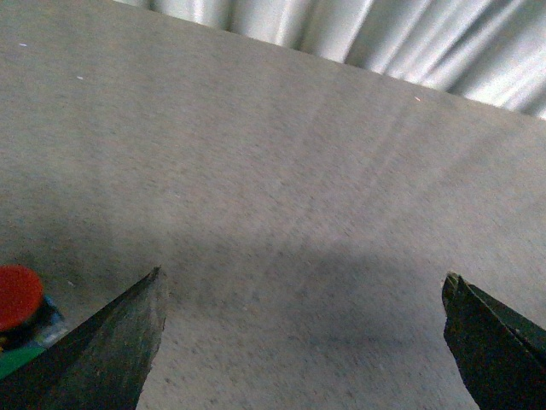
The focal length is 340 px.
Along the line the hand is pointing, how far ahead of the fingertips does the red-capped button near column 17, row 295 lie? No need to be exact.
32 mm

My camera shows the red-capped button near column 17, row 295; should I move up or down in this frame to point straight at it?
down

Camera view: the red-capped button near column 17, row 295 left or right of the gripper?
left

